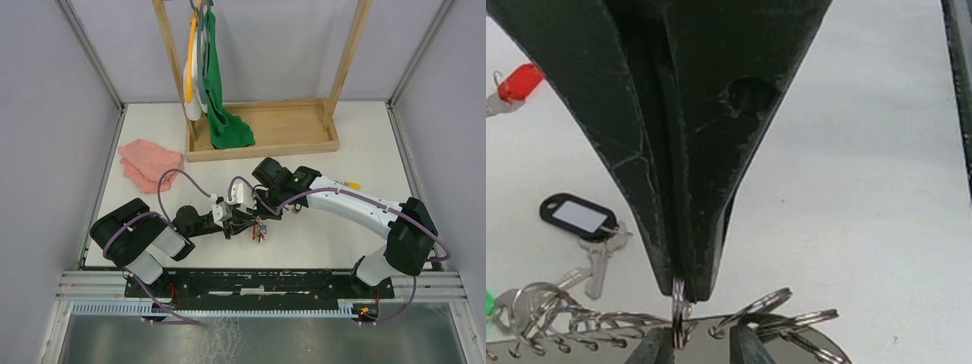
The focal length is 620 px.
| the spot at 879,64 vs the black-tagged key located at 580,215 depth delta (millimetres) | 139 |
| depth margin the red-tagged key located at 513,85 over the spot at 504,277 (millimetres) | 130 |
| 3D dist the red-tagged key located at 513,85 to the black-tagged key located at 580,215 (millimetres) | 148 |
